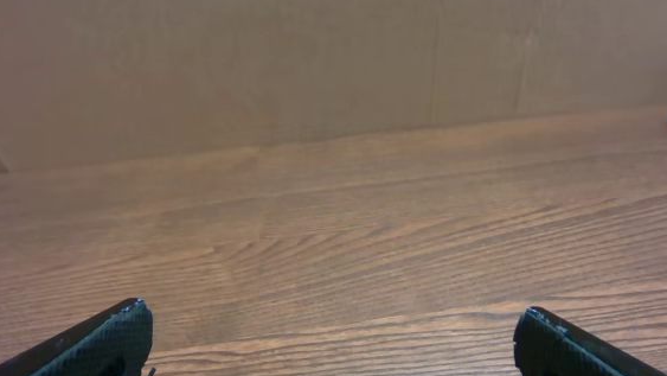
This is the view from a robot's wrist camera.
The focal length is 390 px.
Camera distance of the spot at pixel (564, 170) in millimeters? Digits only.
485
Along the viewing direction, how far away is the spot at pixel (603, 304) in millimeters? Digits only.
303
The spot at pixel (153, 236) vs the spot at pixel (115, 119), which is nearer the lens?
spot at pixel (153, 236)
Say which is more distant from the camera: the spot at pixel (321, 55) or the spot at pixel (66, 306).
spot at pixel (321, 55)
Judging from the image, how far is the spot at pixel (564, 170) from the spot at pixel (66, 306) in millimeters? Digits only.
566
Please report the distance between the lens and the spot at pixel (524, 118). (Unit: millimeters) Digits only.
640
